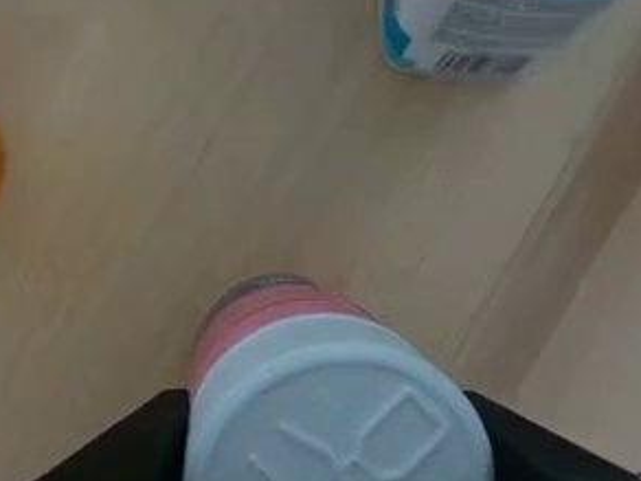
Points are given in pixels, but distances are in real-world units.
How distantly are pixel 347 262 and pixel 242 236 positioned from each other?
2.5 centimetres

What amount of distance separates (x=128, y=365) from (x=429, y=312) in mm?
71

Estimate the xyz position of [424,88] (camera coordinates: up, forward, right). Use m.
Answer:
(0.034, 0.170, 0.024)

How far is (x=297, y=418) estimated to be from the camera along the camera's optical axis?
0.083 m

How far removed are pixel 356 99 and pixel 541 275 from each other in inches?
7.23

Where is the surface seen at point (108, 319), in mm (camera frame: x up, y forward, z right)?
(-18, 160, -49)

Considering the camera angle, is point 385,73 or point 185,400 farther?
point 385,73

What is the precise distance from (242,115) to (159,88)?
20 millimetres

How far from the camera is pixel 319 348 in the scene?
8.4 centimetres

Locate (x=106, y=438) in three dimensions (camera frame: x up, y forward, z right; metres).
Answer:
(-0.024, 0.082, -0.026)

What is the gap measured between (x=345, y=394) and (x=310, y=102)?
98 mm

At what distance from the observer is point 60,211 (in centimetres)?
16.1

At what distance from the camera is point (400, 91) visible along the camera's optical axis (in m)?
0.169

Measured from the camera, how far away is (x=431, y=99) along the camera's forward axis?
17.0cm

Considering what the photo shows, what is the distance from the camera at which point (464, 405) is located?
8.6cm

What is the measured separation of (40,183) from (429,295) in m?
0.093

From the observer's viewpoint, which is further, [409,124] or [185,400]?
[409,124]

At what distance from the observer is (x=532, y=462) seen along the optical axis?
0.081 m

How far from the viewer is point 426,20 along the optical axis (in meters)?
0.139

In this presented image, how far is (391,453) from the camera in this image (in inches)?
3.32

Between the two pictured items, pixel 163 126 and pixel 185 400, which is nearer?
pixel 185 400
